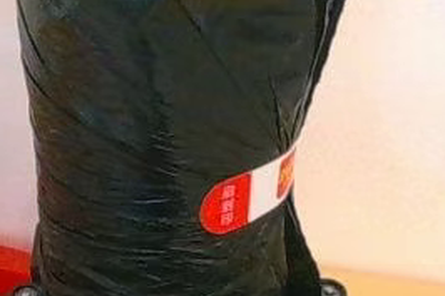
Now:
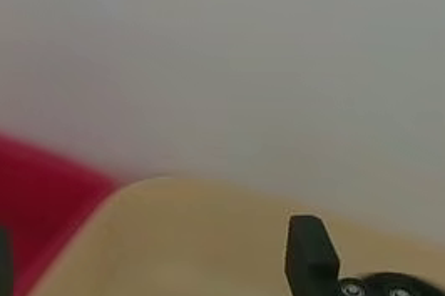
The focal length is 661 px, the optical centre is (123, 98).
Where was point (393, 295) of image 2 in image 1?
on the gripper
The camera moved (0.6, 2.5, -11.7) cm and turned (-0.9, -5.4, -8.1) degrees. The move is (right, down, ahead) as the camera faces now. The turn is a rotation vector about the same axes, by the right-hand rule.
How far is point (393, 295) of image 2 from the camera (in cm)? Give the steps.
Same point in image 1: it moves with the camera, so can't triangulate
Estimated depth ≈ 14.6 cm
